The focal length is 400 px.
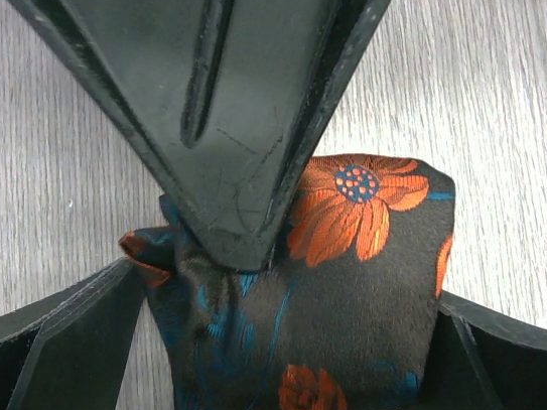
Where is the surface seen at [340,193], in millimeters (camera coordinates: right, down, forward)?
(16, -2, 92)

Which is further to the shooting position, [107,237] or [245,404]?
[107,237]

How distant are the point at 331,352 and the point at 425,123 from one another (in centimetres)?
11.5

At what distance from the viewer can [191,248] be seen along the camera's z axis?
9.4 centimetres

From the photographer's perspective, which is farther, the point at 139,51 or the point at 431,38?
the point at 431,38

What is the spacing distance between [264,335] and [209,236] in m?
0.026

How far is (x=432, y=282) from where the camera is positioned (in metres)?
0.088

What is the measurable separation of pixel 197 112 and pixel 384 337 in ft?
0.204

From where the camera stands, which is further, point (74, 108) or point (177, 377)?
point (74, 108)

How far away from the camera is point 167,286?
0.102 metres

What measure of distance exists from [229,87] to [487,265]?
136mm

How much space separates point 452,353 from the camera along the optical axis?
0.089 m

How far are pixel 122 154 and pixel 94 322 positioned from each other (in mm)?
75

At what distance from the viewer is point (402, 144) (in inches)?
6.47

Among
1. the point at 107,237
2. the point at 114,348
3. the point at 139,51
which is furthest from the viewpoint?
the point at 107,237

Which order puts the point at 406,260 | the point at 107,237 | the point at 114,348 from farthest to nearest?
the point at 107,237, the point at 114,348, the point at 406,260

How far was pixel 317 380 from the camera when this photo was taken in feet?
0.291

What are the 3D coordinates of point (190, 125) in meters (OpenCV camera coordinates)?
(-0.016, -0.015, 0.075)

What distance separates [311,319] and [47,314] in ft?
0.199

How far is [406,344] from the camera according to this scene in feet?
0.287

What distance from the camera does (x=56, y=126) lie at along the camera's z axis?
0.158 m

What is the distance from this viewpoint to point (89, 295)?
0.103 meters

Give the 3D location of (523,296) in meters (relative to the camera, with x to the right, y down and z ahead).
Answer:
(0.100, 0.037, 0.157)
